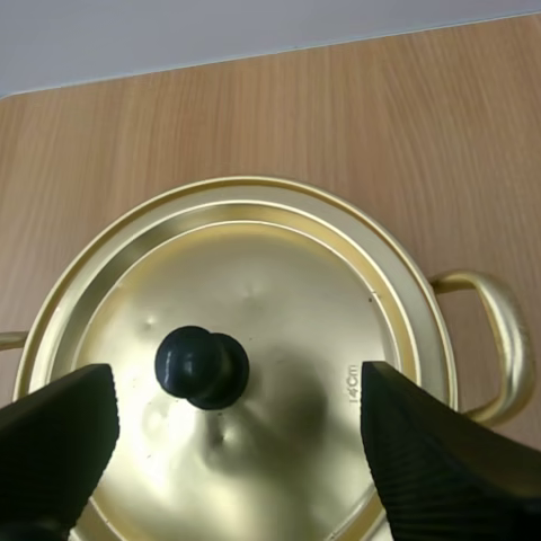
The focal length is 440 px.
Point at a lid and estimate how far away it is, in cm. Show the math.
Position in the image: (271, 264)
Edge pixels: (23, 358), (451, 358)
Apparent size = 451 − 23 = 428 px
Physical size ≈ 16.6 cm
Depth = focal length × physical size ÷ apparent size = 440 × 16.6 ÷ 428 = 17.1 cm
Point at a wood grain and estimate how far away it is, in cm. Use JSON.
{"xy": [484, 138], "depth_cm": 25.0}
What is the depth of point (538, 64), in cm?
25.8
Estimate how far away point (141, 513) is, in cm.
15.7
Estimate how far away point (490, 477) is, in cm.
5.8
